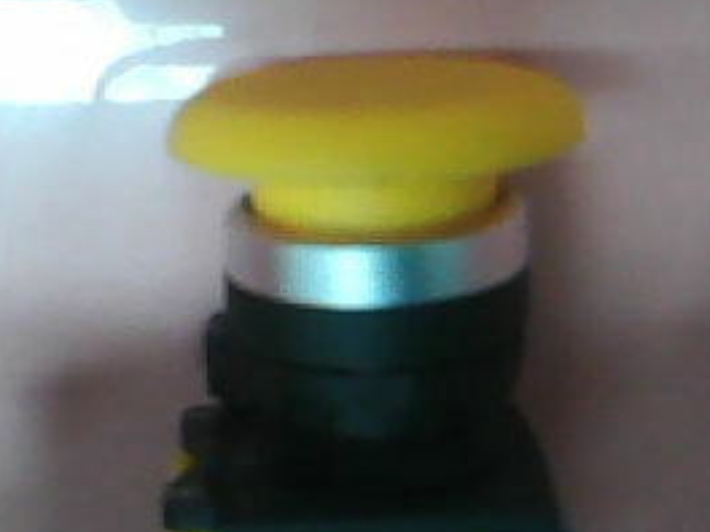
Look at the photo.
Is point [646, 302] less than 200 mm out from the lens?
Yep.
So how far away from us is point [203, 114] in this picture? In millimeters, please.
Its depth is about 118 mm.
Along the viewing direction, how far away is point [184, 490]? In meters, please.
Estimated at 0.124 m.
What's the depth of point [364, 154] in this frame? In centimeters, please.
11.2 cm or so.
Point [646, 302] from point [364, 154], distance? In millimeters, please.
Roughly 53 mm.
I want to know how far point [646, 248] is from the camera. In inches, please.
The depth is 5.9 in.
